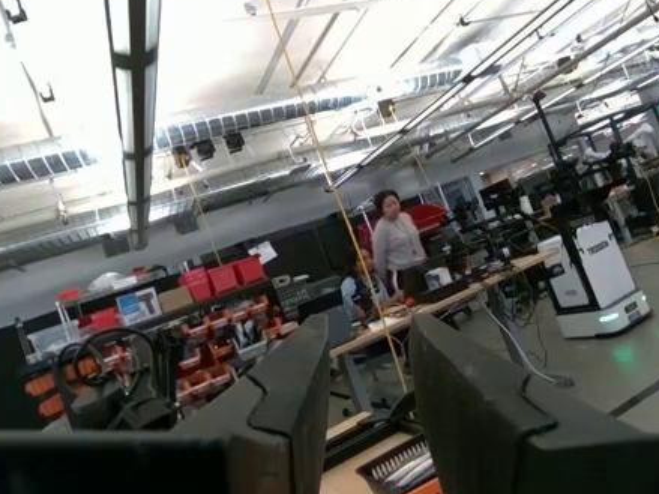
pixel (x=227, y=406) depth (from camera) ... 0.2 feet.
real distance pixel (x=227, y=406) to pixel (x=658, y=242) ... 20.8 feet.
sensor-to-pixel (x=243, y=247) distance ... 15.6 feet.
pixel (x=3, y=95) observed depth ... 9.8 feet.
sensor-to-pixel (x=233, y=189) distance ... 15.5 feet.
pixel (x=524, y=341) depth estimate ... 10.8 feet.
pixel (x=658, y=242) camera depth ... 17.4 feet.
